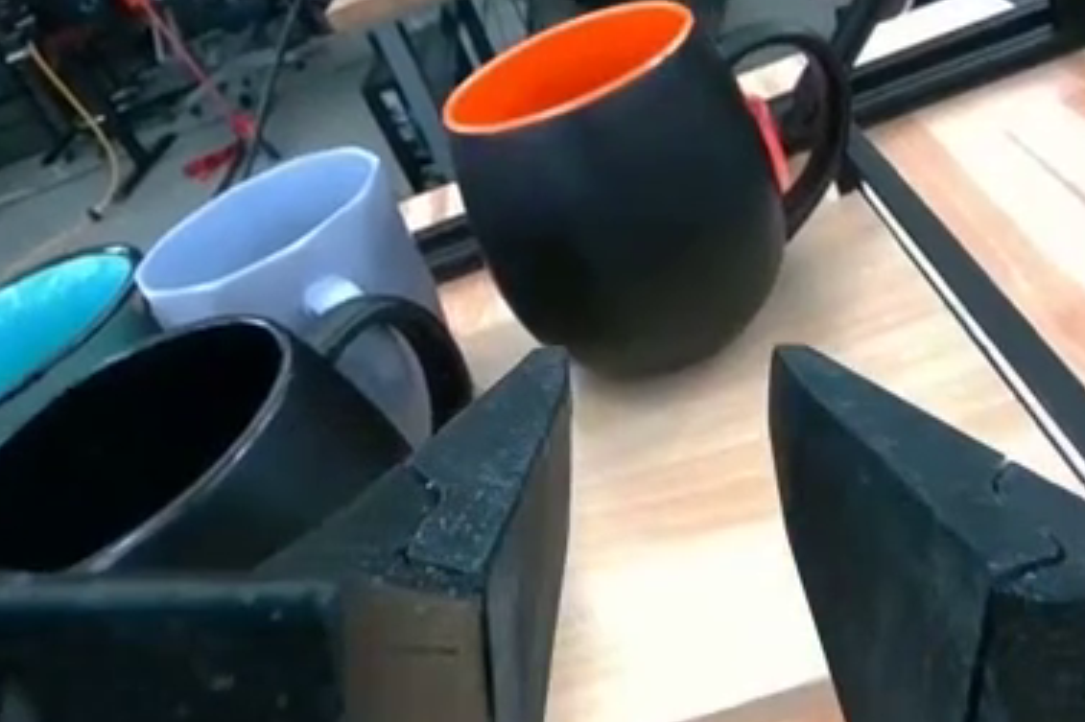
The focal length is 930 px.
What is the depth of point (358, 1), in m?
2.123
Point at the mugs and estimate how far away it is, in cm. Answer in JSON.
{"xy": [634, 194], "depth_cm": 29.2}
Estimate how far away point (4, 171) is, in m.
5.015
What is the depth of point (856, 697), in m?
0.082
